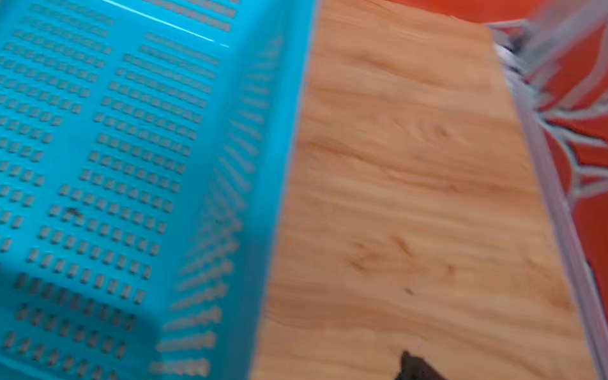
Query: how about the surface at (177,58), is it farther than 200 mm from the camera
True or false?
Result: true
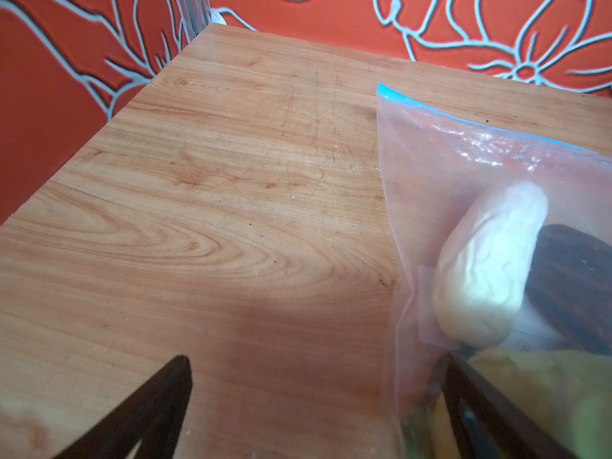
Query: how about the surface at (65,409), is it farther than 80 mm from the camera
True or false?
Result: true
